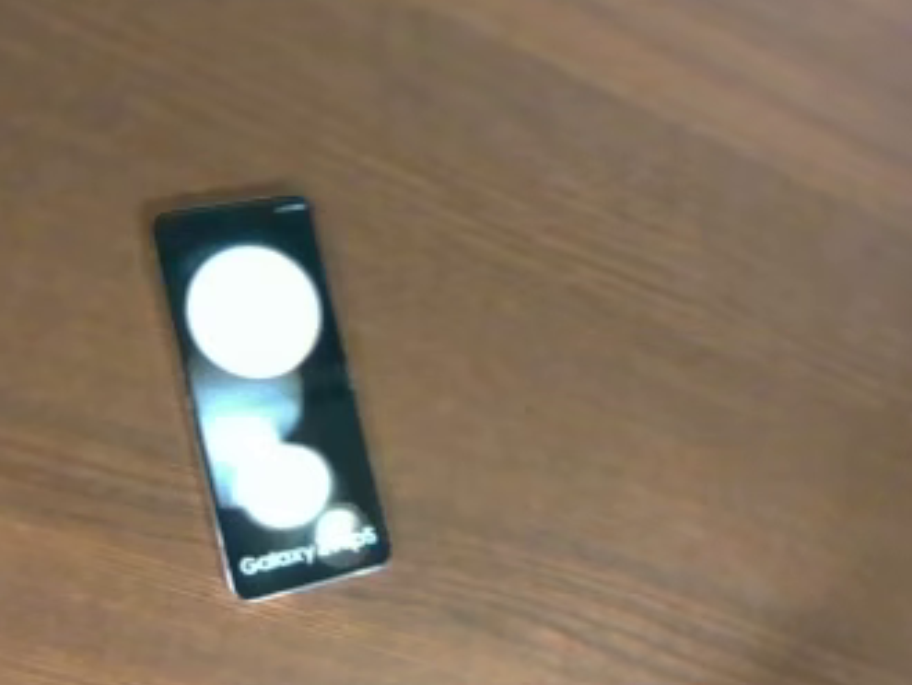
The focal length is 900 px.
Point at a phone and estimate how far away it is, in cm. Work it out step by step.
Pixel: (241, 263)
Edge pixels: (231, 203), (314, 584)
Size in the image = sqrt((314 - 231)^2 + (584 - 203)^2) = 390 px
True size ≈ 16.7 cm
Distance from the camera = focal length * true size / size in the image = 900 * 16.7 / 390 = 38.5 cm
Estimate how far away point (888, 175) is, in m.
0.494
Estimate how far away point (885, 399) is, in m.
0.482
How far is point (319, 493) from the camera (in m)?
0.386
